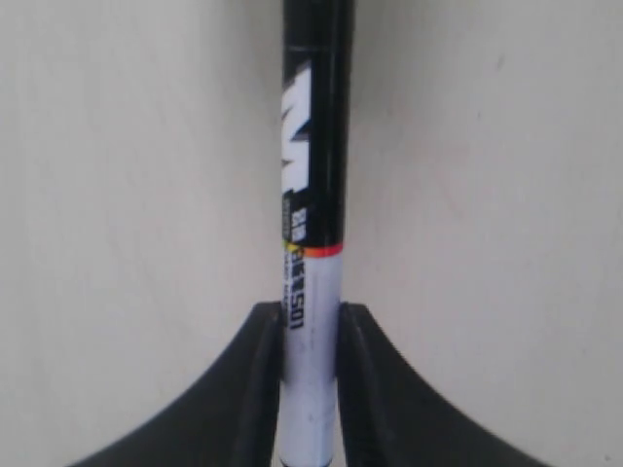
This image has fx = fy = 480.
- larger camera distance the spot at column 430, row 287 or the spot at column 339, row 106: The spot at column 430, row 287
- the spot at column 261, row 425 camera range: 76 millimeters
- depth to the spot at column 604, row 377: 174 millimeters
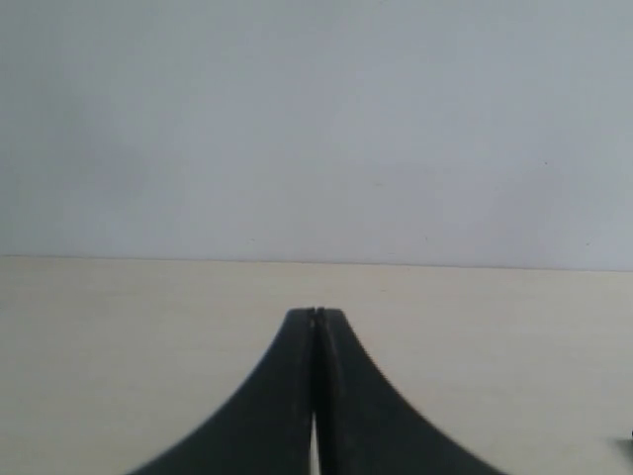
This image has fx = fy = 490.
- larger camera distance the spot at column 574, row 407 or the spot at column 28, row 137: The spot at column 28, row 137
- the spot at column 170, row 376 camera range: 460 millimeters
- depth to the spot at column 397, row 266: 707 millimeters
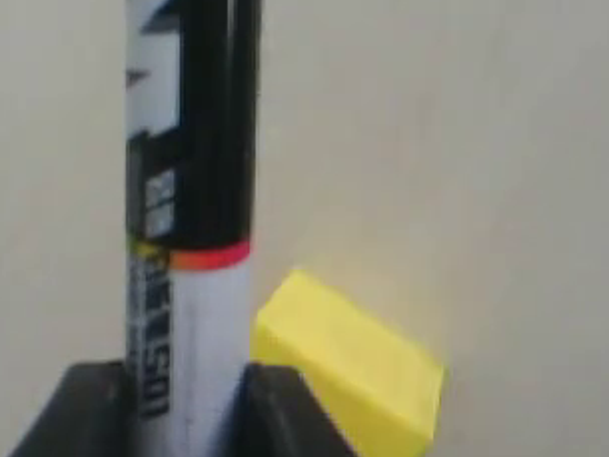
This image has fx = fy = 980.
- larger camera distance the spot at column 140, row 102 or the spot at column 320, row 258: The spot at column 320, row 258
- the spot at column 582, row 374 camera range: 326 millimeters
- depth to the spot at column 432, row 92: 314 millimeters
